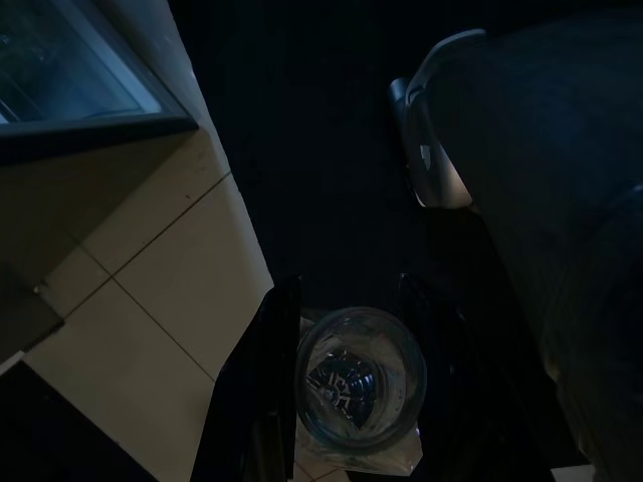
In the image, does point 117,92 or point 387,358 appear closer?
point 387,358

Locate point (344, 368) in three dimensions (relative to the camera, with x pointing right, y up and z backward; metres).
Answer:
(0.004, -0.027, -0.088)

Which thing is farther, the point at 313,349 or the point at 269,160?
the point at 269,160

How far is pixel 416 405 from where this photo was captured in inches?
3.24

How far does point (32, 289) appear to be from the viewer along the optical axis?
848 mm

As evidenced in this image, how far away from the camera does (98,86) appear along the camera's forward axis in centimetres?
50.7

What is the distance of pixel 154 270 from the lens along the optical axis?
80.9 cm

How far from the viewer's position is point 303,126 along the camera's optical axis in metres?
0.65

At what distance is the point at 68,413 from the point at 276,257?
684 mm

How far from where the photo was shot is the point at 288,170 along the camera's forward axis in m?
0.68

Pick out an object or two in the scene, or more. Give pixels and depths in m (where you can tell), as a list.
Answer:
- pale tiled floor (172, 291): 0.824 m
- clear glass jar (361, 377)

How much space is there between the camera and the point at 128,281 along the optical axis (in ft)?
2.72

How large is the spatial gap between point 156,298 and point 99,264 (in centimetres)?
13.2

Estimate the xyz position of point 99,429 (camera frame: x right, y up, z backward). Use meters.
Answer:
(-0.555, -0.453, -0.987)

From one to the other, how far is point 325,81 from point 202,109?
0.679 ft

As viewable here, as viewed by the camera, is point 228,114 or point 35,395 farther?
point 35,395

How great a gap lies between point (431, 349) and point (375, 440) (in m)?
0.02

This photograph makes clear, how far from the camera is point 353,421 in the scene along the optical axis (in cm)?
8.4
